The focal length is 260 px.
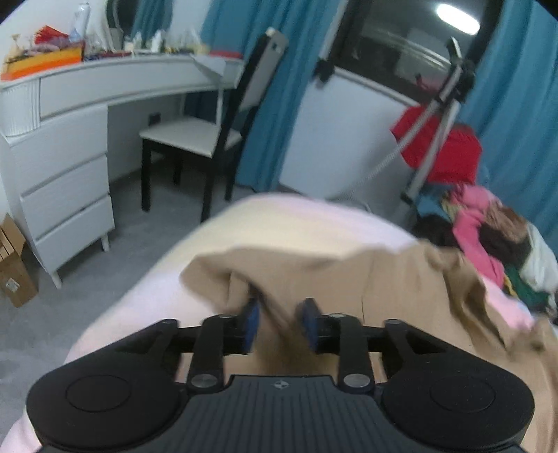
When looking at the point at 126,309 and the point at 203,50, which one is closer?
the point at 126,309

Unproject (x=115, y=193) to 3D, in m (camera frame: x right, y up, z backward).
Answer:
(-0.889, 0.264, -1.179)

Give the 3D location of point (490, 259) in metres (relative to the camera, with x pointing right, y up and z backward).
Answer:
(0.819, -0.066, -0.768)

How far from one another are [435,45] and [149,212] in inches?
69.44

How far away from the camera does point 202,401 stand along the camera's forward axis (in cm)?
5.3

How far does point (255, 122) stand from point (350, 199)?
67.7 cm

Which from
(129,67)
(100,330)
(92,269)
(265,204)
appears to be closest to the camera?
(100,330)

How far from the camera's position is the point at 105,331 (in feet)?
0.53

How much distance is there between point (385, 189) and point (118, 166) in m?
1.46

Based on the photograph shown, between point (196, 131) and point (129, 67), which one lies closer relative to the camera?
point (129, 67)

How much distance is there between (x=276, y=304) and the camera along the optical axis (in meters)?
0.15

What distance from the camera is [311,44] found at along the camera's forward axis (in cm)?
99.2

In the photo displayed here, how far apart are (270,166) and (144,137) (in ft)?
2.36

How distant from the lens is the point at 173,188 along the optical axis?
1348mm

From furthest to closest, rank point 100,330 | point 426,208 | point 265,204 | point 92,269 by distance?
point 426,208 → point 92,269 → point 265,204 → point 100,330

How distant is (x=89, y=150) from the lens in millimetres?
632

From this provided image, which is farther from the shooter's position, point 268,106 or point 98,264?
point 268,106

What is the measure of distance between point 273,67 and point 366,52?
2.080 feet

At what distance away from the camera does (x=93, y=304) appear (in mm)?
737

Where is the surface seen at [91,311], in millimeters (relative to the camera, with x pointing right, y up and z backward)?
(-668, -243, -716)

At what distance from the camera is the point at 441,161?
0.82 meters

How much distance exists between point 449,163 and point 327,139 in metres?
0.69

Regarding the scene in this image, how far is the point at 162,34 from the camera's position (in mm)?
850
